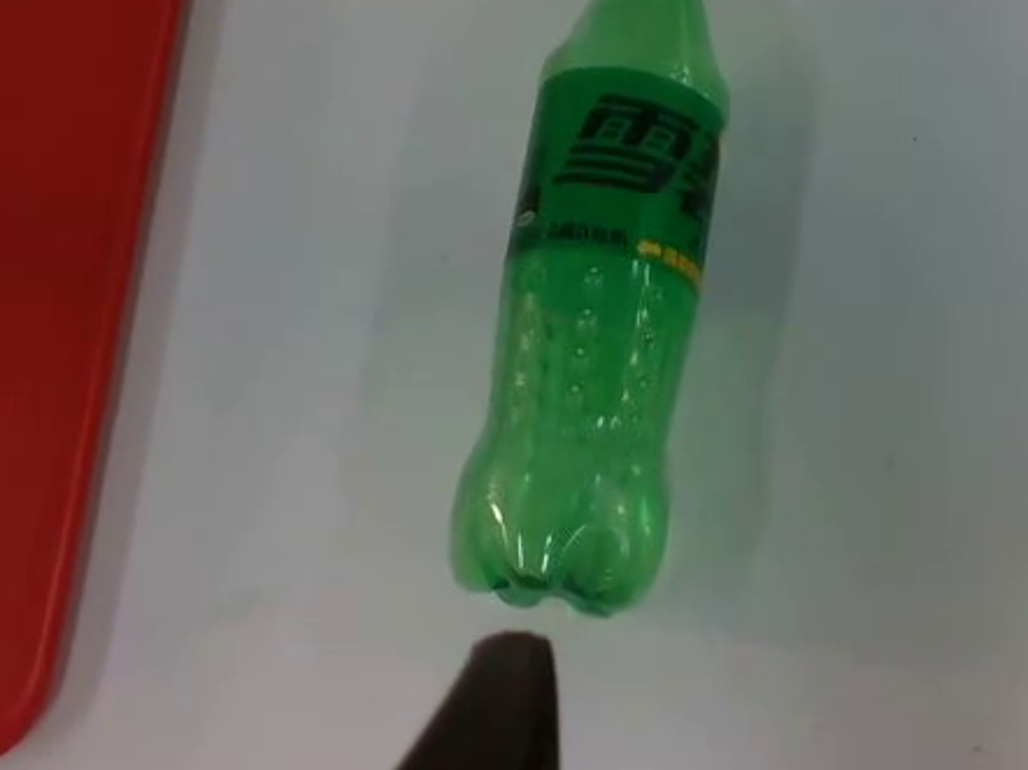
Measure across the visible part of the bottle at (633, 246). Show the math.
Real span: about 5.8 cm
Edge pixels: (514, 222), (703, 260)
Span in the image = sqrt((703 - 514)^2 + (260 - 222)^2) = 193 px
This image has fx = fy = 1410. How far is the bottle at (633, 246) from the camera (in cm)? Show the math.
Depth = focal length * real span / span in the image = 1410 * 5.8 / 193 = 42.4 cm
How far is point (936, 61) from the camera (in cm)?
48.9
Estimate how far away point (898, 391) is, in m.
0.452
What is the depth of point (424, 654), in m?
0.434
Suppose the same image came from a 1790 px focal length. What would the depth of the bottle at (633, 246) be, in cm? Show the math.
Depth = focal length * real span / span in the image = 1790 * 5.8 / 193 = 53.8 cm
